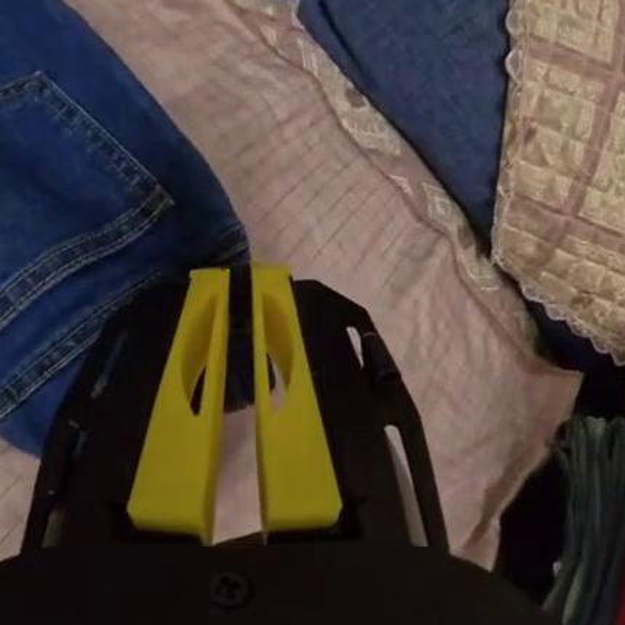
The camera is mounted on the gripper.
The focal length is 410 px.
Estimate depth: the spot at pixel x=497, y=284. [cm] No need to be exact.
57 cm
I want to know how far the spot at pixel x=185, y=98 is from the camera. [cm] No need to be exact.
32 cm
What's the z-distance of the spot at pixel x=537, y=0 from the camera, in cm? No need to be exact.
31 cm
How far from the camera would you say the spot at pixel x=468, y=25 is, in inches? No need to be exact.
14 in
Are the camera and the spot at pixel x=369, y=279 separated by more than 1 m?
no
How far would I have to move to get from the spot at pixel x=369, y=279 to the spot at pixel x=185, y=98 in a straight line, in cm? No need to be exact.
25 cm
